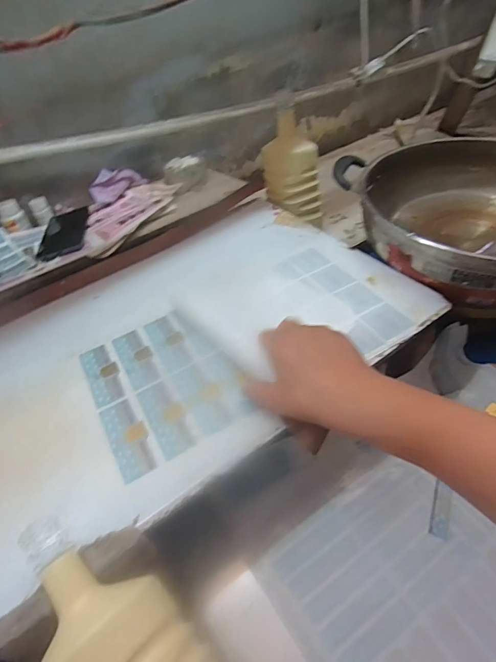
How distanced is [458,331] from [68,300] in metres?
0.555

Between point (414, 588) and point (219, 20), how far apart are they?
3.133 feet

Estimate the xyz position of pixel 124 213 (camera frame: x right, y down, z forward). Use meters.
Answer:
(-0.222, -0.212, 0.731)

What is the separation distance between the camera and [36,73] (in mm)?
661

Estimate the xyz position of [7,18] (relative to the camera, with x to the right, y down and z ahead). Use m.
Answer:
(-0.339, -0.440, 0.574)

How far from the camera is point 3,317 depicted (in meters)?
0.575

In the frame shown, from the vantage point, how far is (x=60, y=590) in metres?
0.296

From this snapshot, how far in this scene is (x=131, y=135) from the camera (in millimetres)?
753

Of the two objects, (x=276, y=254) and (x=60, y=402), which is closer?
(x=60, y=402)

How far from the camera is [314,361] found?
1.170 ft

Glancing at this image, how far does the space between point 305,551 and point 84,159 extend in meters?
0.767

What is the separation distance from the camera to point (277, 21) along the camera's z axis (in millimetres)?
836

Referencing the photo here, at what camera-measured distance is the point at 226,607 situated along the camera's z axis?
0.402 meters

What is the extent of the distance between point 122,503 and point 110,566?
0.064 meters

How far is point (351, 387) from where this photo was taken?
13.36 inches

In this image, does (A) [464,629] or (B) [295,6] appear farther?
(B) [295,6]

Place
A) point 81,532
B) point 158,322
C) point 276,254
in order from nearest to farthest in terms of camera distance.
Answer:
point 81,532 < point 158,322 < point 276,254

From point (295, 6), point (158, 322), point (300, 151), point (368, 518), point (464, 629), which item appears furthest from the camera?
point (295, 6)

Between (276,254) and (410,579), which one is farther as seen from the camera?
(276,254)

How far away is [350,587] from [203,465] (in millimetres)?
201

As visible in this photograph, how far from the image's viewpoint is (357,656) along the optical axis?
37.8 cm

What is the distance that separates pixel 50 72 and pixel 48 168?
0.157m

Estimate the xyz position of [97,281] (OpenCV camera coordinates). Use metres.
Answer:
(-0.227, -0.075, 0.615)
